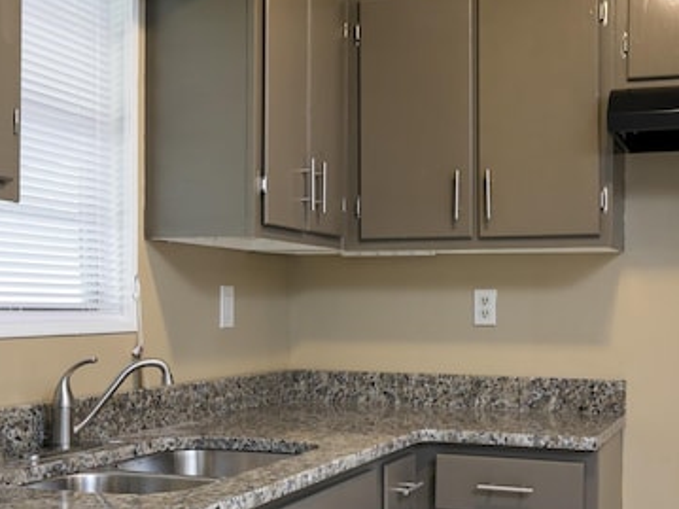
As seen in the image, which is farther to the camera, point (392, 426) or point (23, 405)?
point (392, 426)

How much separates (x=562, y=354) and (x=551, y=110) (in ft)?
2.51

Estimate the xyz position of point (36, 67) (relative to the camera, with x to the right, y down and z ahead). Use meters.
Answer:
(-0.70, -0.43, 2.38)

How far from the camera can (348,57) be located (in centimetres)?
309

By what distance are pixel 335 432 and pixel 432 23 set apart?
123 centimetres

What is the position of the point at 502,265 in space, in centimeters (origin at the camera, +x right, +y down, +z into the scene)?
(51, 4, 322)

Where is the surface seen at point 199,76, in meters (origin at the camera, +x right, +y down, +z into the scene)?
(-0.36, -0.46, 2.65)

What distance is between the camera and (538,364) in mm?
3159

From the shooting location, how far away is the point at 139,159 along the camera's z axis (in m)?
2.67

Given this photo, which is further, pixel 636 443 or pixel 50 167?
pixel 636 443

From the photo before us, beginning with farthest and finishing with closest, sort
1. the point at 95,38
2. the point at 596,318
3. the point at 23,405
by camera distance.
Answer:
the point at 596,318, the point at 95,38, the point at 23,405

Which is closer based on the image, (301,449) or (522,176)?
(301,449)

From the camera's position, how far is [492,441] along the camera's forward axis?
2.62 meters

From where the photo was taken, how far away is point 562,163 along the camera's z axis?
112 inches

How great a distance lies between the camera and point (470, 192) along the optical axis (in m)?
2.94

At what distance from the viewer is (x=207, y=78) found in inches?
104

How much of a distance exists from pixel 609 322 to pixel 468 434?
702 mm

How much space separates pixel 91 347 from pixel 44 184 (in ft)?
1.32

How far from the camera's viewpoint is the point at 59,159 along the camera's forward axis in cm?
245

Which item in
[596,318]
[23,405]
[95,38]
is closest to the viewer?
[23,405]

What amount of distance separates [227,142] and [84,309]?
0.55 metres

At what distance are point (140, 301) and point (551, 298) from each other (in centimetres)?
127

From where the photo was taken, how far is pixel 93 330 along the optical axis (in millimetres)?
2473
